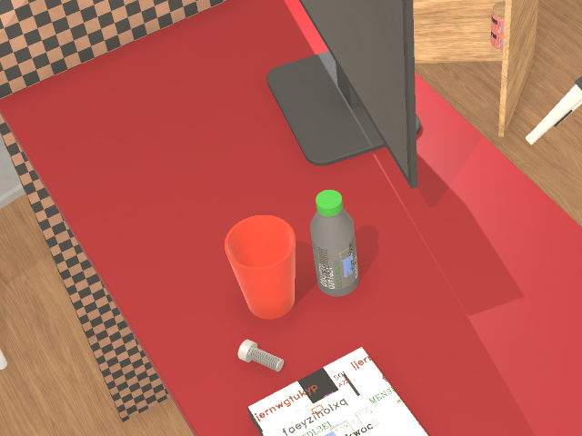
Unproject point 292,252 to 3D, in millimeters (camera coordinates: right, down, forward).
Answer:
(2, 40, 1248)

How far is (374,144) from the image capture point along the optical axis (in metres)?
1.490

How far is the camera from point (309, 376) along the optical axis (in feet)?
4.058

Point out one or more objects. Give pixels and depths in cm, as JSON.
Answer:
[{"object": "cup", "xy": [264, 250], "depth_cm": 132.1}, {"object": "bolt", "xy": [258, 355], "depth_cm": 126.8}]

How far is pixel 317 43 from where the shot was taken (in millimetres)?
1663

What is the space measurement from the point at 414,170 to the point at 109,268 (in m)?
0.415

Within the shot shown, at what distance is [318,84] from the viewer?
1.584m

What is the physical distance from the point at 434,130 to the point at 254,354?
444 millimetres

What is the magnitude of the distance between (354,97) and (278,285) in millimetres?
374

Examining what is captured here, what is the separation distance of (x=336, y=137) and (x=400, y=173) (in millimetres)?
110

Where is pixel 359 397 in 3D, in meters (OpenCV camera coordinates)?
(0.077, 0.201, 1.212)

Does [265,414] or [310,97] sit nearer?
[265,414]

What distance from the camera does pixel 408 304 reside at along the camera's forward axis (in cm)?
131.7

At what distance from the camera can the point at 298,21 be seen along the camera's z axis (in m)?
1.703

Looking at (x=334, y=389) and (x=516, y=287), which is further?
(x=516, y=287)

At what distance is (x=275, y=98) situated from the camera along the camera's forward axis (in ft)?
5.198

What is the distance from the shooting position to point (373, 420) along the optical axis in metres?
1.191

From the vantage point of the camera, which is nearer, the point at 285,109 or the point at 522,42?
the point at 285,109
